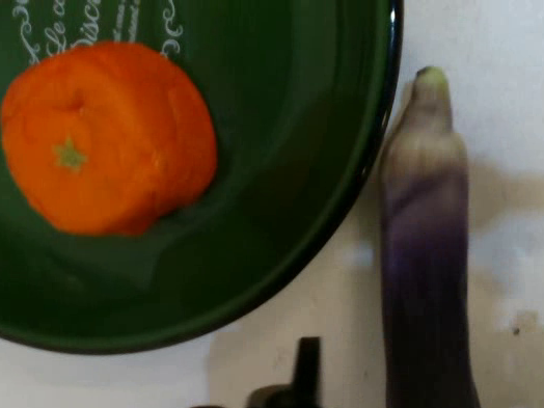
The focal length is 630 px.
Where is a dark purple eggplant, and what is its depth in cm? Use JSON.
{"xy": [424, 147], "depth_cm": 20.1}
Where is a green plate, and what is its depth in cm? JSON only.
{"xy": [295, 77], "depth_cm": 22.2}
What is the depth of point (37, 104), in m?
0.187
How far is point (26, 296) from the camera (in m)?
0.239
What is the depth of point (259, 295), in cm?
21.9
